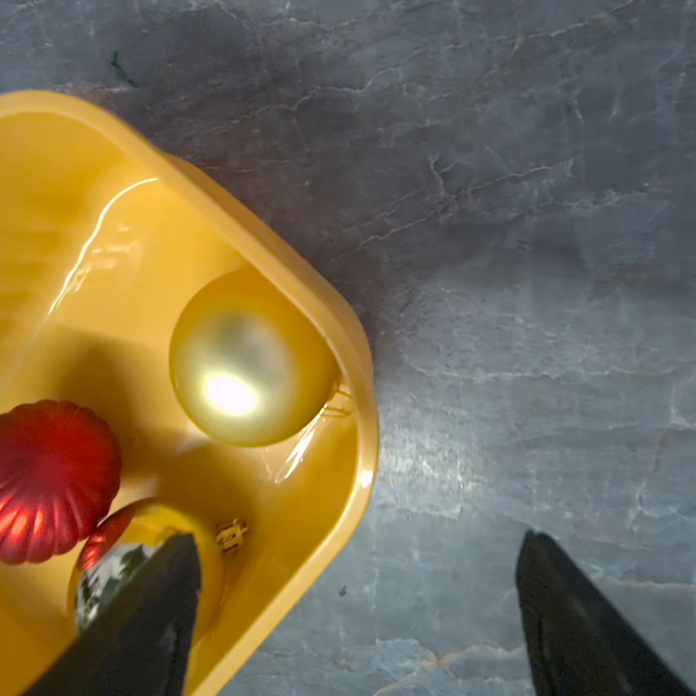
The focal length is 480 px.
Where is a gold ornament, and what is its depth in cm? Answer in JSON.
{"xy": [252, 363], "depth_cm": 15.0}
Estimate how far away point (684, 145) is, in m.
0.167
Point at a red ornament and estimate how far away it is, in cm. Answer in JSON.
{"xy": [39, 467], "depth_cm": 18.0}
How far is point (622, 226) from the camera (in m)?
0.174
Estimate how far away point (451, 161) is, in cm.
18.2
